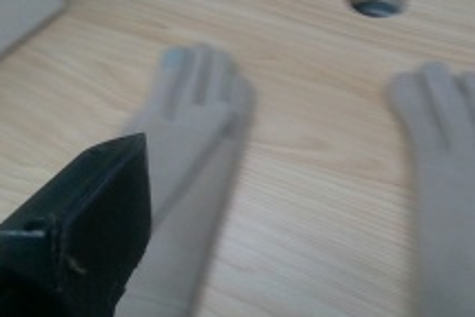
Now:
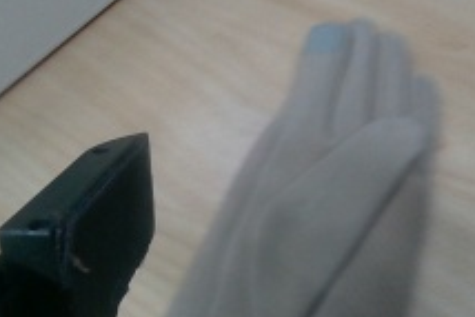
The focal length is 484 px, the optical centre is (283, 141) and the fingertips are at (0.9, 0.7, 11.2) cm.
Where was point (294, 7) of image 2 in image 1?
[155, 40]
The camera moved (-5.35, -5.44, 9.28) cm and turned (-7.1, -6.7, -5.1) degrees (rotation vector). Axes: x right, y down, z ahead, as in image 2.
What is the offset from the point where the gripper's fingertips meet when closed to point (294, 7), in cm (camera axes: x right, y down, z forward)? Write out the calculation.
Same point in image 1: (155, 40)
Lens distortion: small
Corrected for the turn = (155, 40) rotated by (7.1, 6.7, 5.1) degrees = (223, -30)
Shift in x = 223 - 294 = -71 px
Pixels from centre = 223 - 283 = -60 px
Depth = (focal length * move right - pixels from centre * move ahead) / shift = (484 * (-5.35) - (-60) * 9.28) / (-71) = (-2589.4 - (-556.8)) / (-71) = -2032.6 / (-71) = 28.6 cm
Right of the camera = (x - centre x) * depth / focal length = (294 - 283) * 28.6 / 484 = 0.7 cm
Down from the camera = (y - centre y) * depth / focal length = (7 - 141) * 28.6 / 484 = -7.9 cm
From the fingertips = (right, down, depth) - fingertips = (0.7, -7.9, 28.6) - (0.9, 0.7, 11.2) = (-0.2, -8.6, 17.4) cm
Is that point where the fingertips would close? no
